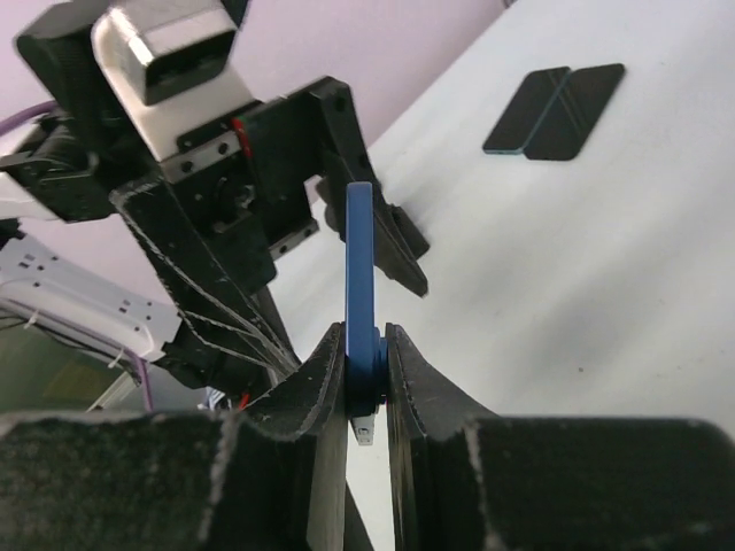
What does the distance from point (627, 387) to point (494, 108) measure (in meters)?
0.46

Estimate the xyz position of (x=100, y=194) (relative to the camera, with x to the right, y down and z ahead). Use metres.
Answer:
(-0.175, -0.054, 0.286)

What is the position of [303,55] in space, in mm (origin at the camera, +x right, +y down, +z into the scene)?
(-118, -383, 766)

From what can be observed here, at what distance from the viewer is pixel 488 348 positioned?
450mm

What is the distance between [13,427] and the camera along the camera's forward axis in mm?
34

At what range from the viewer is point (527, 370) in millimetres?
412

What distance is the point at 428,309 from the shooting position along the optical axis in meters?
0.53

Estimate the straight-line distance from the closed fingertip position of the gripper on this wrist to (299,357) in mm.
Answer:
498

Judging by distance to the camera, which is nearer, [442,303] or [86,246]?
[442,303]

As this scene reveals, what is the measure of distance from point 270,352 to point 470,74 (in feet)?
2.30

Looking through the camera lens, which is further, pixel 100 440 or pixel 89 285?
pixel 89 285

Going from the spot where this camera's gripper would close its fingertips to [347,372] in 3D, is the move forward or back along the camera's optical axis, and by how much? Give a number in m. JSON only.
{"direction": "back", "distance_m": 0.038}

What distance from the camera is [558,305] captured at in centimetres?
42.9

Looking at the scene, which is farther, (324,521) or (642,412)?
(642,412)

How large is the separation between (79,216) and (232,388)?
0.36m

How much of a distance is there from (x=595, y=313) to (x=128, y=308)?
500 millimetres

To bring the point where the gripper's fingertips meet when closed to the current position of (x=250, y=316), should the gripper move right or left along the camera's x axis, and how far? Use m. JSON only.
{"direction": "left", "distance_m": 0.059}

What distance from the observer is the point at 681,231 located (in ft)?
1.29

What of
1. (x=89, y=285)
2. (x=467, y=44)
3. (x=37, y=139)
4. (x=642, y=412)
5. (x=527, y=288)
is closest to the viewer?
(x=37, y=139)

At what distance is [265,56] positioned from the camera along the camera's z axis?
0.74m

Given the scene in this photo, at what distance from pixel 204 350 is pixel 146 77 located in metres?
0.45

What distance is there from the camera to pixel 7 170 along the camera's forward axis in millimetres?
289

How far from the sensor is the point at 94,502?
30mm

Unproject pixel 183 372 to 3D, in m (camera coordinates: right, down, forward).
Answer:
(-0.239, 0.118, 0.563)

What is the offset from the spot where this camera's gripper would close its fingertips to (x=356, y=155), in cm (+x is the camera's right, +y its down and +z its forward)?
(-0.8, -8.5, 10.1)

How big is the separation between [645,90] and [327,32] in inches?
20.01

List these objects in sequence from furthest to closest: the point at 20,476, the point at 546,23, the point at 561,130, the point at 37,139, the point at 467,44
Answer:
the point at 467,44 > the point at 546,23 > the point at 561,130 > the point at 37,139 > the point at 20,476
